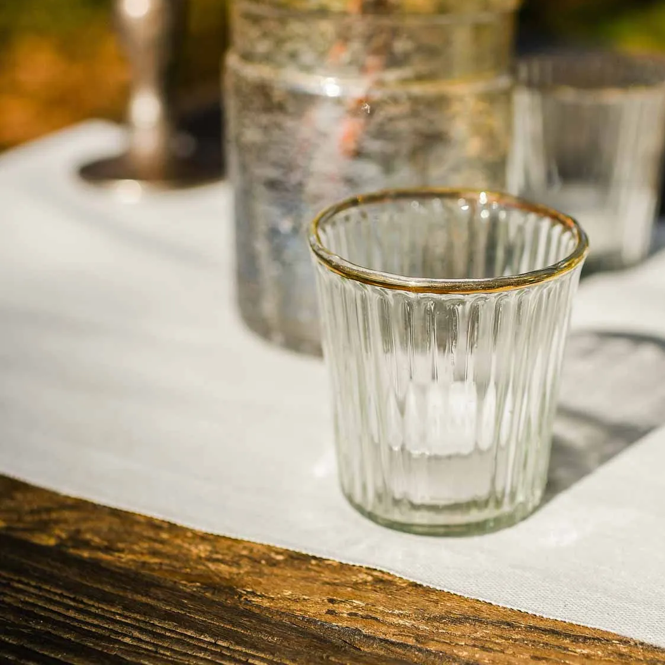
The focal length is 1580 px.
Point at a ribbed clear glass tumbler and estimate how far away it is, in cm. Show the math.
Pixel: (443, 350)
Edge pixels: (443, 532), (446, 189)
Apparent size = sqrt((446 - 443)**2 + (532 - 189)**2) = 343 px
True size ~ 10.2 cm
Depth = focal length * true size / apparent size = 1580 * 10.2 / 343 = 47.0 cm
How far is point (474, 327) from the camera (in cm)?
45.3
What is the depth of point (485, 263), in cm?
52.7
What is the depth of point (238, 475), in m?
0.504
